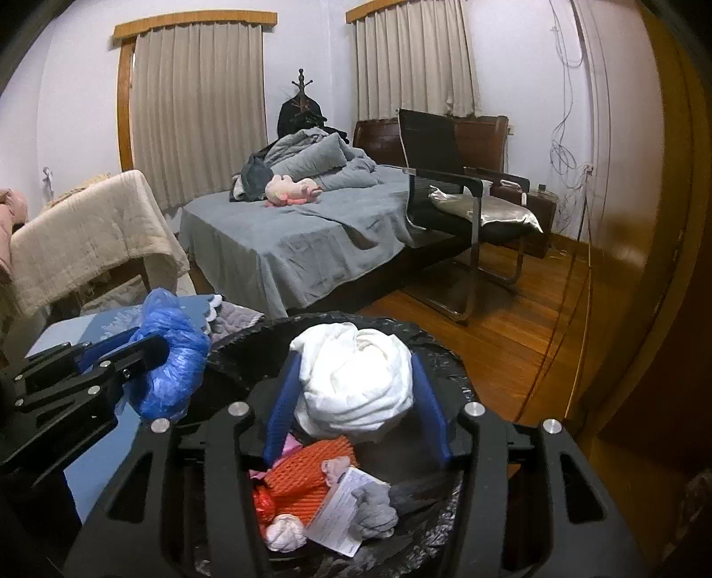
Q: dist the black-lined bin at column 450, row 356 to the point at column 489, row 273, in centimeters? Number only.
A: 139.4
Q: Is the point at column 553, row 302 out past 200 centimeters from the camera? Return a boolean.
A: False
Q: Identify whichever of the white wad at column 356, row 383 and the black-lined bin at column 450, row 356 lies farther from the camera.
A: black-lined bin
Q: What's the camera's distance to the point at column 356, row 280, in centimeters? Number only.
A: 117.4
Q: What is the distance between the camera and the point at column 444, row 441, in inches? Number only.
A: 2.7
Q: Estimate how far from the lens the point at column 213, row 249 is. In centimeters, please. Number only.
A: 130.0
